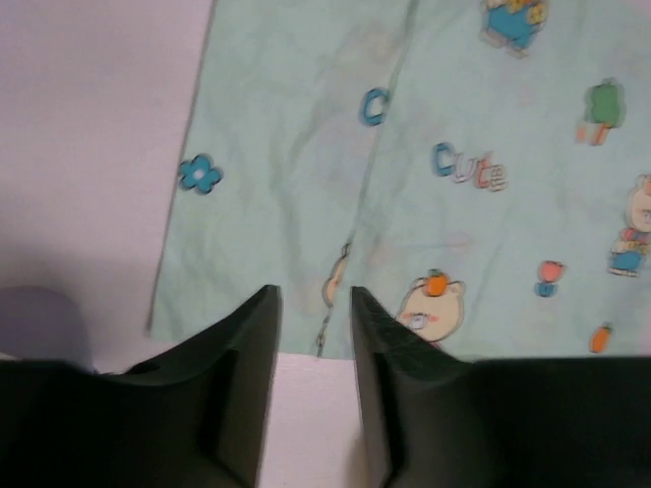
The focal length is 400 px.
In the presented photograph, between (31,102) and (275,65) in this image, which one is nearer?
(31,102)

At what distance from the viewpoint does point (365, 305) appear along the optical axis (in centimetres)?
11.9

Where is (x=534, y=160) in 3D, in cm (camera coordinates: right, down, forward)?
(18.7, -8.1, 35.8)

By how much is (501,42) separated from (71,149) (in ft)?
1.04

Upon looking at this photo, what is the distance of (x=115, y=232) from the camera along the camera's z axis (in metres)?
0.24

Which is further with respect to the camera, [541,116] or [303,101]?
[541,116]

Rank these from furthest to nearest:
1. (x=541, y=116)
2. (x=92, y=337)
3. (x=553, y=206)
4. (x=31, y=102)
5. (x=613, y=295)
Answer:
1. (x=613, y=295)
2. (x=553, y=206)
3. (x=541, y=116)
4. (x=92, y=337)
5. (x=31, y=102)

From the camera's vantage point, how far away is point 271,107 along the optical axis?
259mm

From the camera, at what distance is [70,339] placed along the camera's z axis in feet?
0.80

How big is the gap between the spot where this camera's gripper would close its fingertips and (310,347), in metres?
0.17

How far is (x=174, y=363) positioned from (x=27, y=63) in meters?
0.22

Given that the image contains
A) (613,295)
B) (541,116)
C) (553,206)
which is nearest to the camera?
(541,116)

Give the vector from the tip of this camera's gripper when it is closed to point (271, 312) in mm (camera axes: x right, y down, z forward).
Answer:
(-14, 5, -12)

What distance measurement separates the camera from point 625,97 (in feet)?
1.26

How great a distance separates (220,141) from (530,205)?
0.930ft

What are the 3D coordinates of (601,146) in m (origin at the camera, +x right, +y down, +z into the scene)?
(0.270, -0.102, 0.389)

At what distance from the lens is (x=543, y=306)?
0.41 meters

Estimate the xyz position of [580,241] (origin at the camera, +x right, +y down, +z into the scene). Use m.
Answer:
(0.261, -0.009, 0.409)

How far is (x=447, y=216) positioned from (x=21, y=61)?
0.30 meters

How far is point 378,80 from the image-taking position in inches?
11.13

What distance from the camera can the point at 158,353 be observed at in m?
0.27

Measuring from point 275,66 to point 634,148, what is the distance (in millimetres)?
384

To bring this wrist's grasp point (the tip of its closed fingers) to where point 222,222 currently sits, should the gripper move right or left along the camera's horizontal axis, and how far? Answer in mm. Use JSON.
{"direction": "left", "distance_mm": 65}

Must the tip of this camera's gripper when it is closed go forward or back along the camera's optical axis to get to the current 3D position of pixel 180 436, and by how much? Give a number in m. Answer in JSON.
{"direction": "back", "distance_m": 0.092}

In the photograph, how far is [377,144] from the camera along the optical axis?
0.29 metres

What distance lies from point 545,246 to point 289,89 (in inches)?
11.46

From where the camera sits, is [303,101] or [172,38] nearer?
[172,38]
